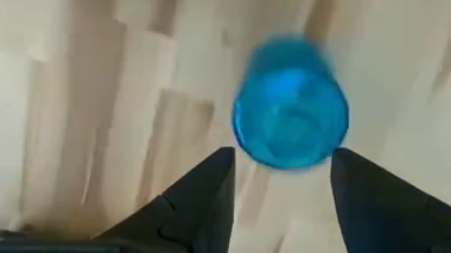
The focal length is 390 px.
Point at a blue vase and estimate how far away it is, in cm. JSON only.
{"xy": [290, 107], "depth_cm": 18.5}
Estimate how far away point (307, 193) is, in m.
0.32
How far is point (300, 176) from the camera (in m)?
0.31
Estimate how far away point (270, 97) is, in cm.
18.9
